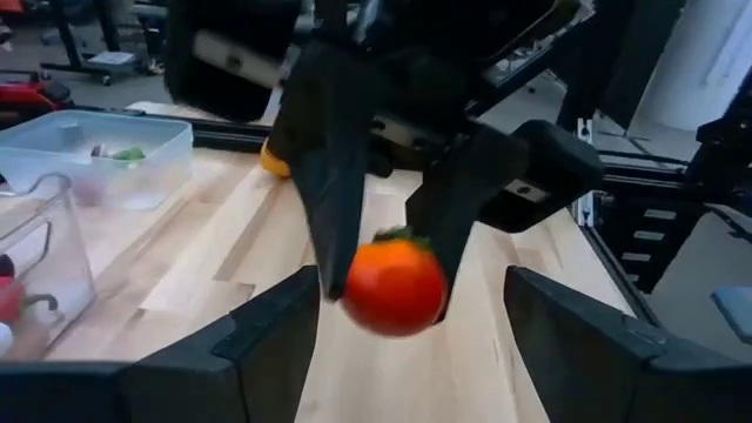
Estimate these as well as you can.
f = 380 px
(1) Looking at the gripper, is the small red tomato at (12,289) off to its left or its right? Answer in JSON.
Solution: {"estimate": "left"}
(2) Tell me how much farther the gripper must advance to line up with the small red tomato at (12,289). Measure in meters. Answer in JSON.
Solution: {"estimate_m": 0.122}
